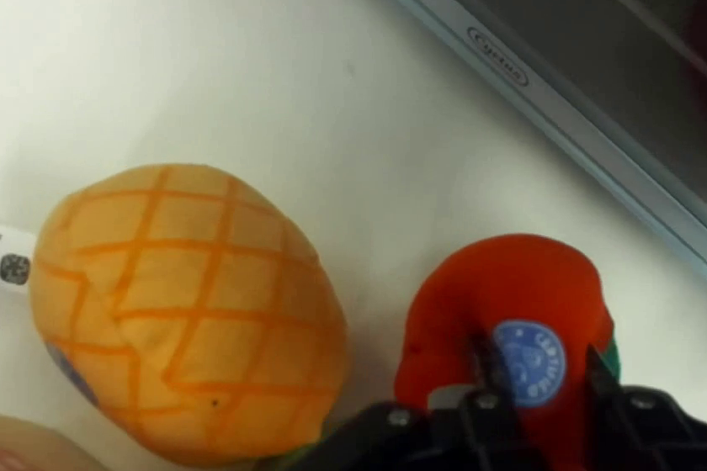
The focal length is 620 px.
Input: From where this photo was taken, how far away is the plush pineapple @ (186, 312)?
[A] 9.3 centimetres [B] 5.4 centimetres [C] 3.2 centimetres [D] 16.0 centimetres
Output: D
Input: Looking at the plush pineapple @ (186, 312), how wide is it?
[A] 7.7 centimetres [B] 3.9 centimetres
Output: A
